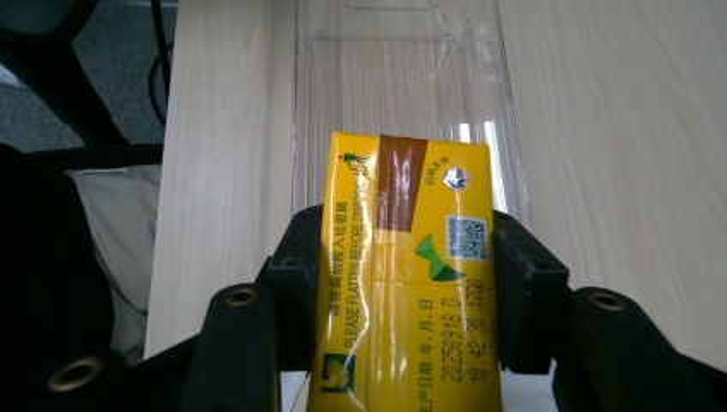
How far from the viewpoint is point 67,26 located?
30.9cm

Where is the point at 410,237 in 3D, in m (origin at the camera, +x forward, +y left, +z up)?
(0.079, -0.010, -0.007)

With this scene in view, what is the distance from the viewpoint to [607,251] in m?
0.32

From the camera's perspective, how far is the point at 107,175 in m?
0.41

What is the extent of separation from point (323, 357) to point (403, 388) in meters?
0.02

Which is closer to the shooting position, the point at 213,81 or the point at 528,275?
the point at 528,275

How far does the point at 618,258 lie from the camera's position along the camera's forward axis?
1.052ft

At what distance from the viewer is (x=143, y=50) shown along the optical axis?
1.05m

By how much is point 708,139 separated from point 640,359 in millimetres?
437

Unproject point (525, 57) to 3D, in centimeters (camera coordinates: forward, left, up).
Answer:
(37.1, -16.3, 14.9)

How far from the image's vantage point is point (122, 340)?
379 mm

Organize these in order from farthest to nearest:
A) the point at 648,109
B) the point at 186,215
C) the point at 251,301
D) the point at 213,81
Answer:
the point at 648,109 → the point at 213,81 → the point at 186,215 → the point at 251,301

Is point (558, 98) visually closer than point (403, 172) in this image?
No

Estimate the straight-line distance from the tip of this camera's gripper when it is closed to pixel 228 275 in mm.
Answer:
222

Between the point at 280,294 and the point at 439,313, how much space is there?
0.03 meters

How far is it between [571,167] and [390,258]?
32.7cm

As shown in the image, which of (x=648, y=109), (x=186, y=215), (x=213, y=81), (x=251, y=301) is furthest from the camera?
(x=648, y=109)

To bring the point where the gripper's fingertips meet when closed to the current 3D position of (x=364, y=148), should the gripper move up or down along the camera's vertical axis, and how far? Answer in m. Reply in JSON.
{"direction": "up", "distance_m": 0.020}

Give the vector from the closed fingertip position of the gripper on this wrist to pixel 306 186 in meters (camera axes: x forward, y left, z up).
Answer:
(0.207, 0.057, 0.023)

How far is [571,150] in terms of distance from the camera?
0.35 m

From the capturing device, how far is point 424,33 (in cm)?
37.1

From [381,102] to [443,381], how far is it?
1.003ft

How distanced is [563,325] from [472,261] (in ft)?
0.07

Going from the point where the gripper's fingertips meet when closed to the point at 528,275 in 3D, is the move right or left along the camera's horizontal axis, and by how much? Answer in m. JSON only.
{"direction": "right", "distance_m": 0.021}

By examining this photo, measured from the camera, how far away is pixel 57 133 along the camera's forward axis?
97.1cm

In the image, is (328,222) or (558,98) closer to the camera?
(328,222)

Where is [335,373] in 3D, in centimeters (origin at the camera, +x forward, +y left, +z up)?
(7.2, 0.5, -3.2)
